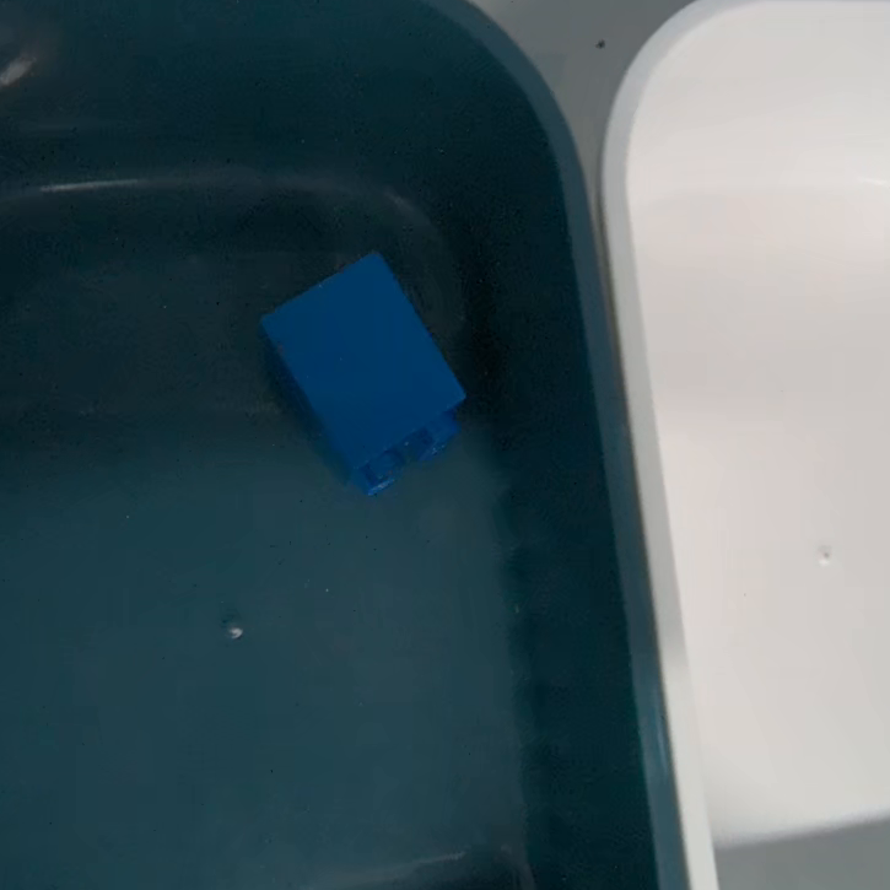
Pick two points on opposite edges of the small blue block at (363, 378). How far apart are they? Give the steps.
Actual size: about 3.1 cm
Edges: (311, 410), (431, 338)
Size in the image = sqrt((431 - 311)^2 + (410 - 338)^2) = 140 px
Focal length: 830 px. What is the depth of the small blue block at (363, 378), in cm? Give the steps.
Distance = focal length * actual size / size in the image = 830 * 3.1 / 140 = 18.4 cm
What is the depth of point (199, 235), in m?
0.210
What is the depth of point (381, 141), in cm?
20.6
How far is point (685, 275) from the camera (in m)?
0.237
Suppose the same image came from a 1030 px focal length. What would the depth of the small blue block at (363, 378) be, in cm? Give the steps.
Distance = focal length * actual size / size in the image = 1030 * 3.1 / 140 = 22.8 cm
